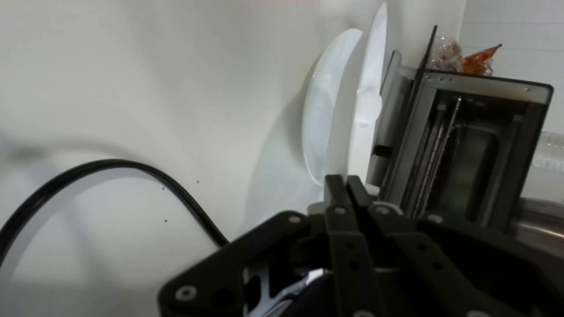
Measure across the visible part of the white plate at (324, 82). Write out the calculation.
Physical size: about 13.2 cm
Edges: (308, 168), (341, 33)
Size in pixels = sqrt((341 - 308)^2 + (168 - 33)^2) = 139 px
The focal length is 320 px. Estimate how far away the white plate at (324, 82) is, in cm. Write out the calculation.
Depth = focal length * physical size / size in pixels = 320 * 13.2 / 139 = 30.4 cm
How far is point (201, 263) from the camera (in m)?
0.096
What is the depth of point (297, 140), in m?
0.317
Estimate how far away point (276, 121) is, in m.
0.283
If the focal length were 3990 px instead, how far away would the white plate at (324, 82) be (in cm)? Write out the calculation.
Depth = focal length * physical size / size in pixels = 3990 * 13.2 / 139 = 378.9 cm
